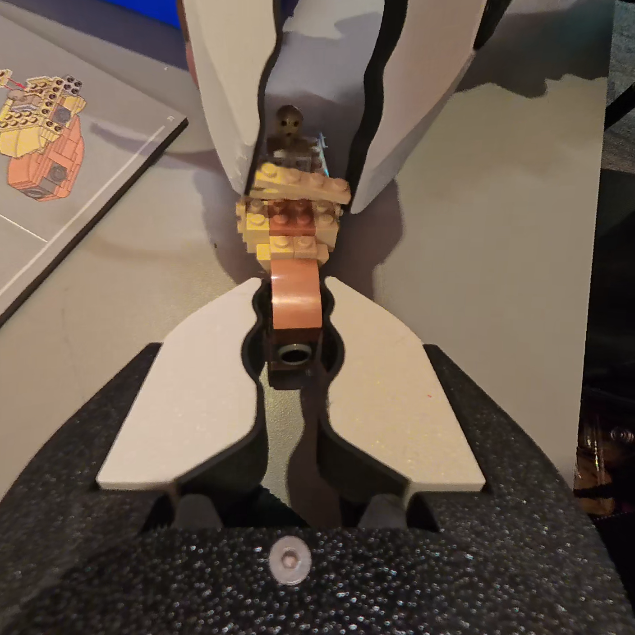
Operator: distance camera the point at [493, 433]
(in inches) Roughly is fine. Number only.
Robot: 3
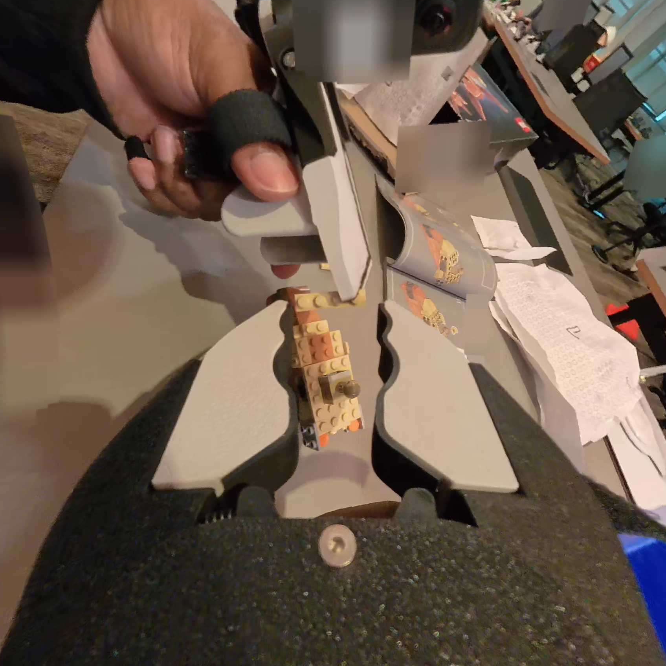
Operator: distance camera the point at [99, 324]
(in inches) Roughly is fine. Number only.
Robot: 7
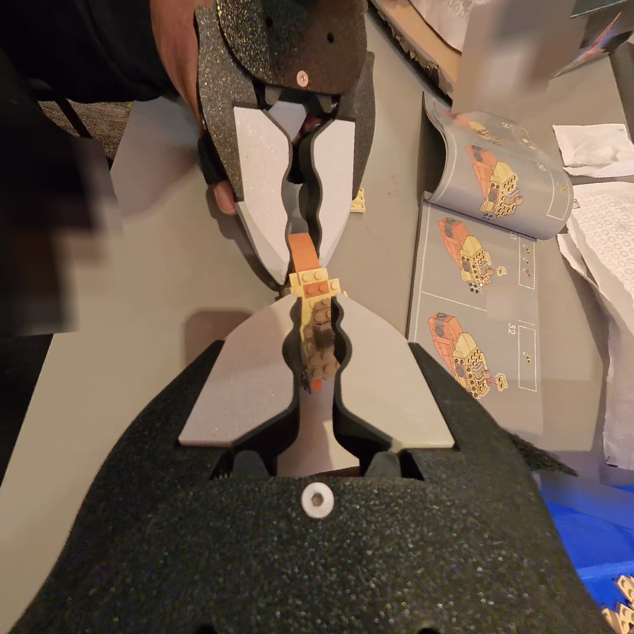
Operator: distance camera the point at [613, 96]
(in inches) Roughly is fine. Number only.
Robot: 14
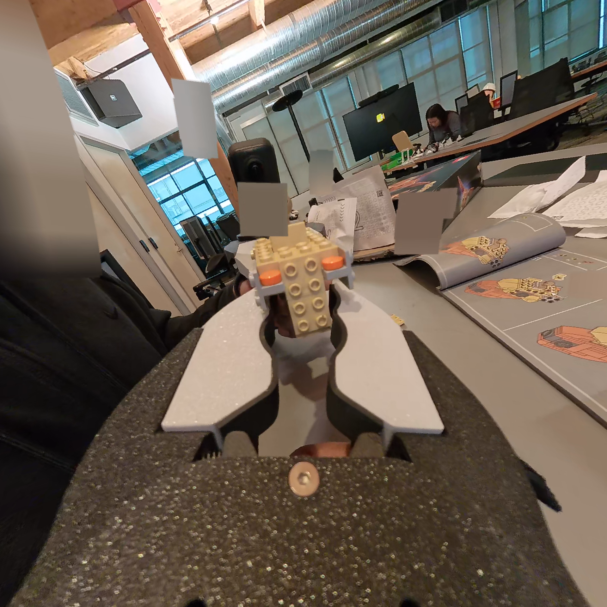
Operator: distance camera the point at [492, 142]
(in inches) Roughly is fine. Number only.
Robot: 76
